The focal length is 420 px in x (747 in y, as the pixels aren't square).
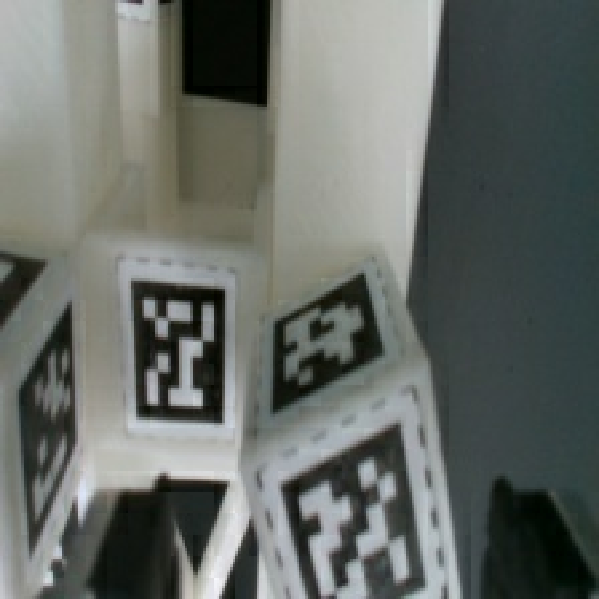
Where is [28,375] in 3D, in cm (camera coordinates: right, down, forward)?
(-4.8, 0.8, 7.3)

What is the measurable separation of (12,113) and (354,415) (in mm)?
74

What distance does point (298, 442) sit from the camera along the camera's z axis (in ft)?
0.226

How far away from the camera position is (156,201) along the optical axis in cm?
16.6

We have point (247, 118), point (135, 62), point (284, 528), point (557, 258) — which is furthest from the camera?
point (557, 258)

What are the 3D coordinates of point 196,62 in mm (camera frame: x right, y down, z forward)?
(-46, -56, 182)

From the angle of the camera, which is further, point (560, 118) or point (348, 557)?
point (560, 118)

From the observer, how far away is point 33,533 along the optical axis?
7.9cm

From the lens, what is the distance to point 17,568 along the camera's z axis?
74 mm

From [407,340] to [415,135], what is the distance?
0.031 meters

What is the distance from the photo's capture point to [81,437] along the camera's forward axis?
0.325 feet

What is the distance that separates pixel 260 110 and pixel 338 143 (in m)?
0.103

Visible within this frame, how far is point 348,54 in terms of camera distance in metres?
0.086

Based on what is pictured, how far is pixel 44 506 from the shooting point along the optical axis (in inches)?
3.26

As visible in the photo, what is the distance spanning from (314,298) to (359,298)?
0.011 meters

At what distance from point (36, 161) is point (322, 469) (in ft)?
0.220

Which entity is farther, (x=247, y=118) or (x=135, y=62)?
(x=247, y=118)

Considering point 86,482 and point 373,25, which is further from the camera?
point 86,482

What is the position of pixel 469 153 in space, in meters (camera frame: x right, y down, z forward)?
(0.078, -0.037, 0.199)

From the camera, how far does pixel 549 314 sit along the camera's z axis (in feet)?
0.728

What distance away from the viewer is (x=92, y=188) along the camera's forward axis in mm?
97

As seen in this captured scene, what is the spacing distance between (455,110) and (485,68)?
15 mm

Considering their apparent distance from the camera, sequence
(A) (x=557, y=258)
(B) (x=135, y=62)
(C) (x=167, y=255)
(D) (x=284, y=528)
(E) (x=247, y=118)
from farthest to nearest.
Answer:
1. (A) (x=557, y=258)
2. (E) (x=247, y=118)
3. (B) (x=135, y=62)
4. (C) (x=167, y=255)
5. (D) (x=284, y=528)
